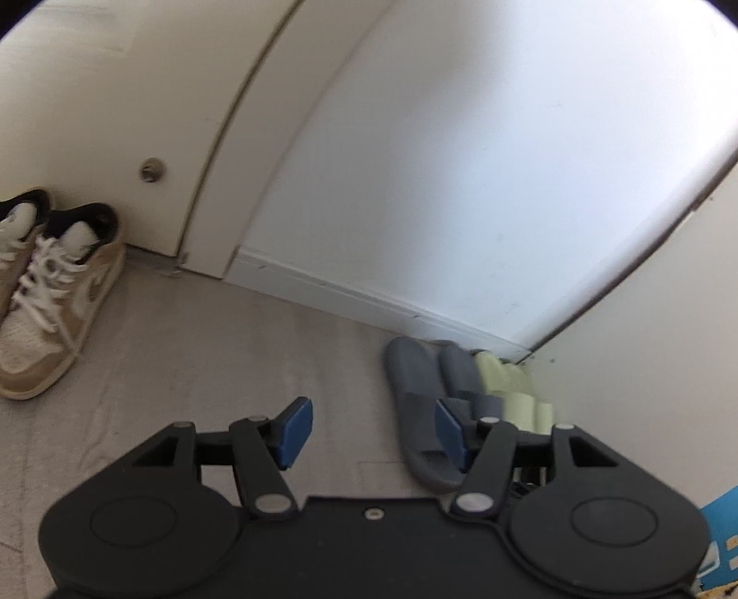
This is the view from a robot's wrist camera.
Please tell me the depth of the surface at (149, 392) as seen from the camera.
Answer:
Approximately 26.8 centimeters
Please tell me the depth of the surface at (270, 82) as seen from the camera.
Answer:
Approximately 28.6 centimeters
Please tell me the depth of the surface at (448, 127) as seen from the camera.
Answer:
Approximately 37.2 centimeters
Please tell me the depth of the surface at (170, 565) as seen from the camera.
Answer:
Approximately 3.8 centimeters
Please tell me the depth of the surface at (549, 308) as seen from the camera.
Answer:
Approximately 74.1 centimeters
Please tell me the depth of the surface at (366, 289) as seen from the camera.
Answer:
Approximately 55.0 centimeters
